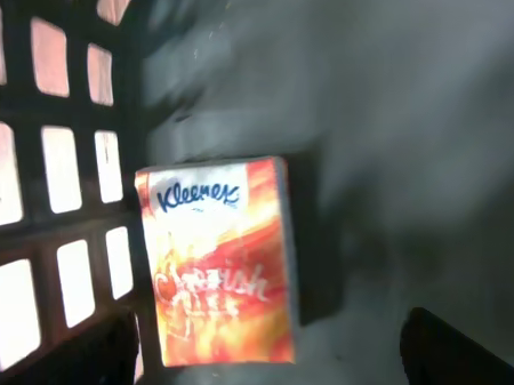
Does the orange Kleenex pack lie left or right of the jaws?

Left.

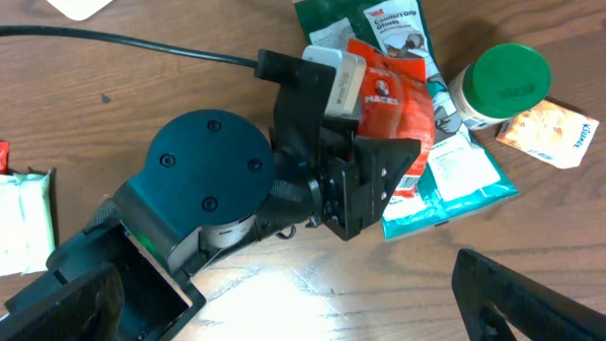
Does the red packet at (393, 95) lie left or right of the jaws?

Right.

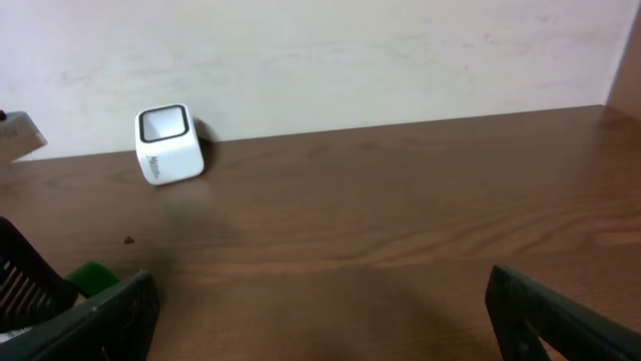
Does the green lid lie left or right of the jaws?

Left.

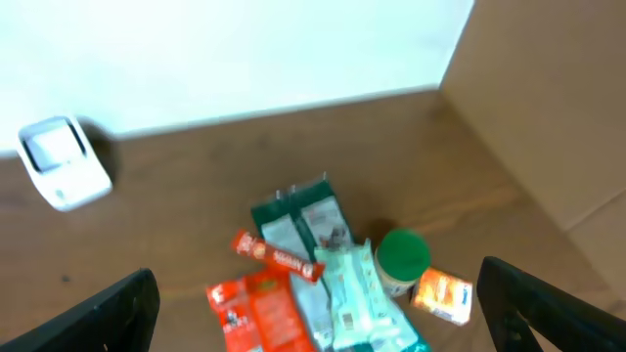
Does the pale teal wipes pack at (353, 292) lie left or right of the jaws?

Right.

